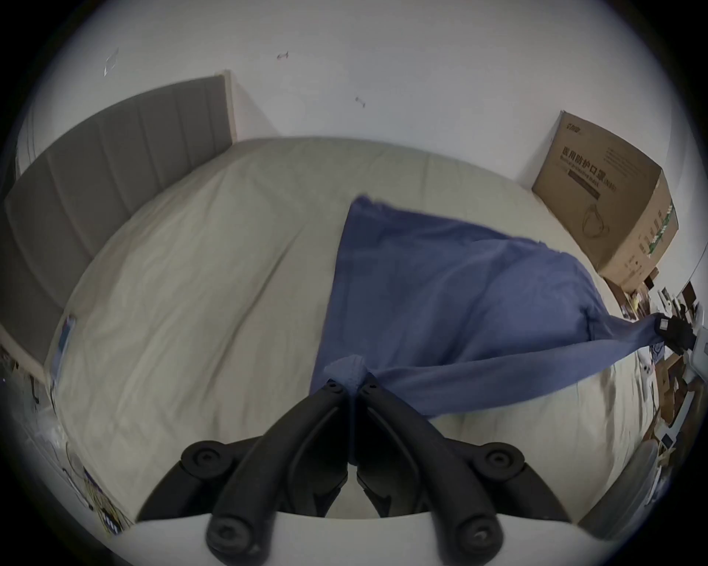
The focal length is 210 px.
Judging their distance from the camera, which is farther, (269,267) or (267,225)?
(267,225)

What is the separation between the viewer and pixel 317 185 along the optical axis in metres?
0.41

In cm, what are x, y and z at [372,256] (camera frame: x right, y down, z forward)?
(2.5, -3.7, 27.8)

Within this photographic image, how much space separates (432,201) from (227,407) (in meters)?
0.49

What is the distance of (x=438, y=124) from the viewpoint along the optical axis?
2.181 ft

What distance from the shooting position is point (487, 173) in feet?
2.29

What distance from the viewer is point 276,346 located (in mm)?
193

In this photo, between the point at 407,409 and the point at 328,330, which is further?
the point at 328,330

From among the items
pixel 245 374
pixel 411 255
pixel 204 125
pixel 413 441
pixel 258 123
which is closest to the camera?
pixel 413 441

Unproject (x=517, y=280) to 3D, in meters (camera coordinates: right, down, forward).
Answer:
(0.251, -0.005, 0.261)

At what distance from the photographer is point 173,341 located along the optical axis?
0.18m

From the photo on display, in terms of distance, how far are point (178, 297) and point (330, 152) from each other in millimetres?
595

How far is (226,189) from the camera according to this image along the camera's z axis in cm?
39.6

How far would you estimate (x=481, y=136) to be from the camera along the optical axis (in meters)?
0.66

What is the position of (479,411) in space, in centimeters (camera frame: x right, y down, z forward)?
(12.7, 13.0, 16.3)

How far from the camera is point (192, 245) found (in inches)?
10.78

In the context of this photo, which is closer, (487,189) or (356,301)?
(356,301)

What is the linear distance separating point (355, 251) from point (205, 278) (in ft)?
0.69

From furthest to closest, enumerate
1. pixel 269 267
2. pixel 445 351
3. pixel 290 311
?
pixel 269 267 > pixel 290 311 > pixel 445 351

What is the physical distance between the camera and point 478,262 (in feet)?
0.89

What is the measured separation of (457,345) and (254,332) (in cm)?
21.4

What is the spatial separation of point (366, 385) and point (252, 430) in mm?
133

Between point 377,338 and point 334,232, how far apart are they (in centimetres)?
17.6
